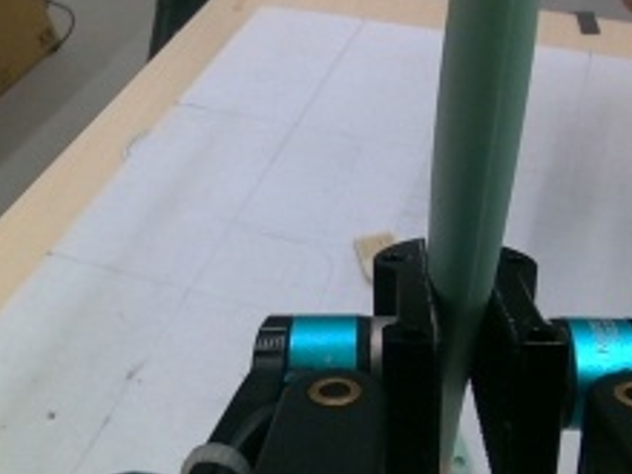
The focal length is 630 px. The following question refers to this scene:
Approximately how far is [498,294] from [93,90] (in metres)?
1.859

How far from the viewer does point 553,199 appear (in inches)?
19.73

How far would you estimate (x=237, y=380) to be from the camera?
428mm

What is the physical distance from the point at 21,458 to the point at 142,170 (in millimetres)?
263

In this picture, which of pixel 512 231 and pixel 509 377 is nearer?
pixel 509 377

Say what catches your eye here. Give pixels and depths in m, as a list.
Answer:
- green handle (484,179): 0.084 m

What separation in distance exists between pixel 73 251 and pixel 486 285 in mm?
486

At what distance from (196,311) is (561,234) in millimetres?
287

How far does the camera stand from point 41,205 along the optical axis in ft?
1.886

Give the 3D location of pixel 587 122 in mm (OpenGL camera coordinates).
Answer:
(253, 108, -560)

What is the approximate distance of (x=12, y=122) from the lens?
5.705 ft

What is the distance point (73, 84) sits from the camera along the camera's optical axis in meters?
1.825

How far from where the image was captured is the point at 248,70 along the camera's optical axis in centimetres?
66.7

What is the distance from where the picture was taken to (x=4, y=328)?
1.584ft

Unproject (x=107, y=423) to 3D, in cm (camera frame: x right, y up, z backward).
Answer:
(-13.4, -12.2, -41.9)

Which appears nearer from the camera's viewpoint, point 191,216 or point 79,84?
point 191,216

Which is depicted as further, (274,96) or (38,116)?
(38,116)

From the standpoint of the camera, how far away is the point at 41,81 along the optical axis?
1846 millimetres
